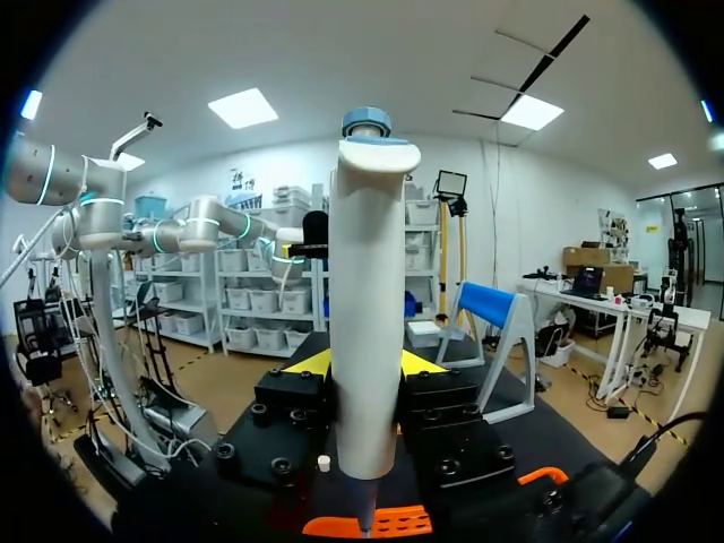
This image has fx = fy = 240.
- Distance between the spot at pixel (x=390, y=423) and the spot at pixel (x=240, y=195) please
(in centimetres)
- 328.8 cm
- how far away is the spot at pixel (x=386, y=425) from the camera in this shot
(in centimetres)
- 7.6 cm
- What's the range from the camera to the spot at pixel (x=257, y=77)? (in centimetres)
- 141.0 cm
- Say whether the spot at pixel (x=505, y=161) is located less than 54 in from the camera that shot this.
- no
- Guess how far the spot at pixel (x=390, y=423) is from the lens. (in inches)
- 3.1 in
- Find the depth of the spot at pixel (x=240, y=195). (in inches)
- 107.7 in
